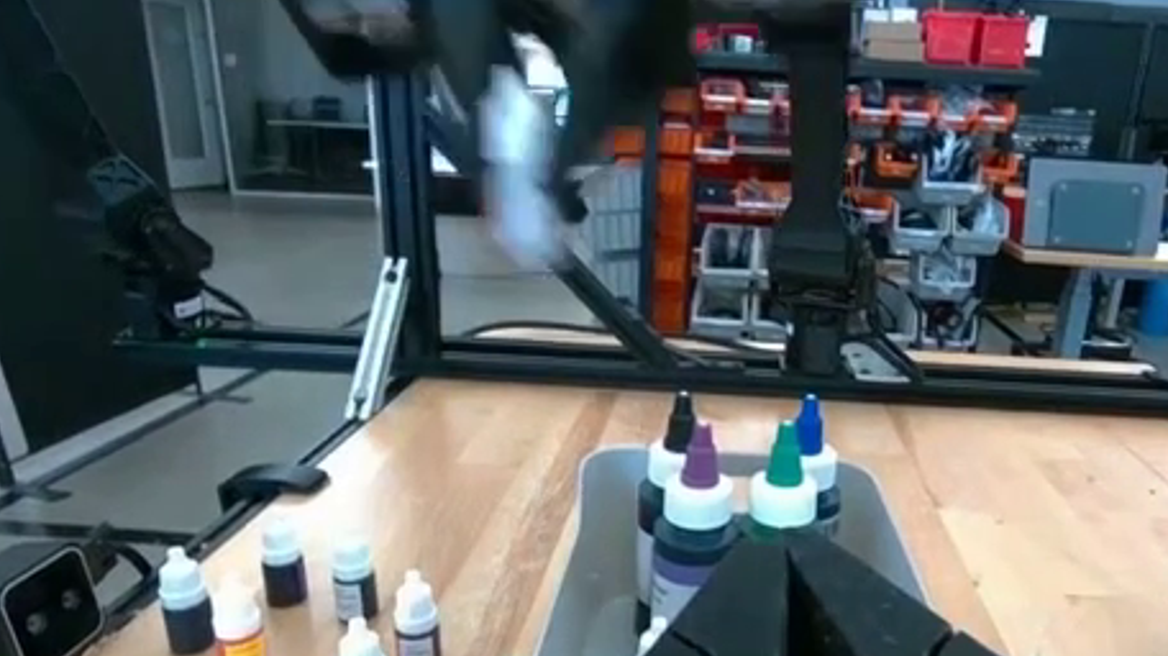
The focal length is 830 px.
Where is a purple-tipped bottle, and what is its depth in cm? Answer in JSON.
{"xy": [692, 541], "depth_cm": 32.4}
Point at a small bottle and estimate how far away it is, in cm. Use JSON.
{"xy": [416, 595], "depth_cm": 35.1}
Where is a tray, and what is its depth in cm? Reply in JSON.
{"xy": [585, 644], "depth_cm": 38.0}
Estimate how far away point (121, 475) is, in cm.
245.3
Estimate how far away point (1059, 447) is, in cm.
65.6
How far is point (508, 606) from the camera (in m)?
0.417
